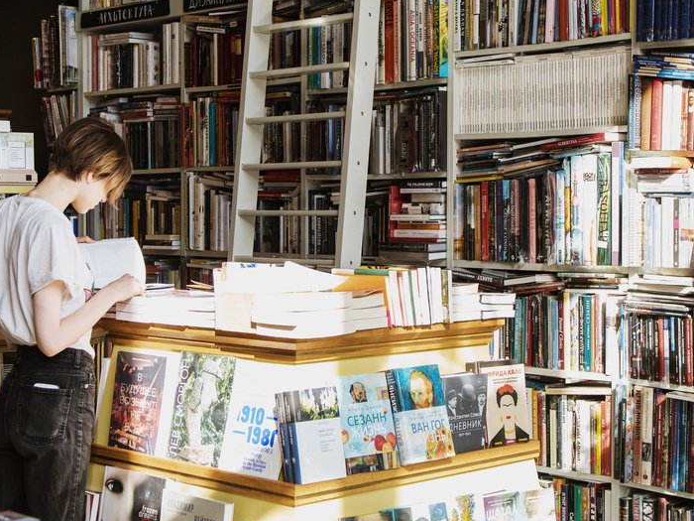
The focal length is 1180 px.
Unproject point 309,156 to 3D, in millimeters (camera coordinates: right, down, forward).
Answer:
(-170, -478, 5393)

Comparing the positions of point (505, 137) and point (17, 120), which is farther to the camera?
point (17, 120)

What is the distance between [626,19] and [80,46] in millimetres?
3546

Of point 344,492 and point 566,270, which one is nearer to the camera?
point 344,492

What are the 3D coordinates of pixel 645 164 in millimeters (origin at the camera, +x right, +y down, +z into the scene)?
(1072, -345, 4201)

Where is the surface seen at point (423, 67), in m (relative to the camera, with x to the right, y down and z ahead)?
(0.32, -0.81, 4.94)

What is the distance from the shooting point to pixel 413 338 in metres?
2.99

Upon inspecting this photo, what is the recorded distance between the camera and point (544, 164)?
14.8 ft

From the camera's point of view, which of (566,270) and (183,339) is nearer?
(183,339)

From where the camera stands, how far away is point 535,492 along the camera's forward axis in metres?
3.19

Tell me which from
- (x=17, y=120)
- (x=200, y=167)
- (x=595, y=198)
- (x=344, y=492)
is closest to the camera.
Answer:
(x=344, y=492)

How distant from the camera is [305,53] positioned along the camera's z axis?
544 centimetres

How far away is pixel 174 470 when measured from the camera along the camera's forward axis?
9.76ft

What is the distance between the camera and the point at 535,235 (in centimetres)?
454

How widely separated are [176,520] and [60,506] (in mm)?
282

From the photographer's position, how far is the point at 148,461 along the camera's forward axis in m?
3.06

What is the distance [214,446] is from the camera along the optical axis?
2.92 m

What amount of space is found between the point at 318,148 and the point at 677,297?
187 cm

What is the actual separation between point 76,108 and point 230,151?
1.41 m

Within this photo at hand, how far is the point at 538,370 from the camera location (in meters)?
4.54

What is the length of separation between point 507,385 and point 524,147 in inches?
63.5

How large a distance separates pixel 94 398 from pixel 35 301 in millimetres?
363

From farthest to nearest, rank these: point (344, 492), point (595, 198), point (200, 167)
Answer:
1. point (200, 167)
2. point (595, 198)
3. point (344, 492)
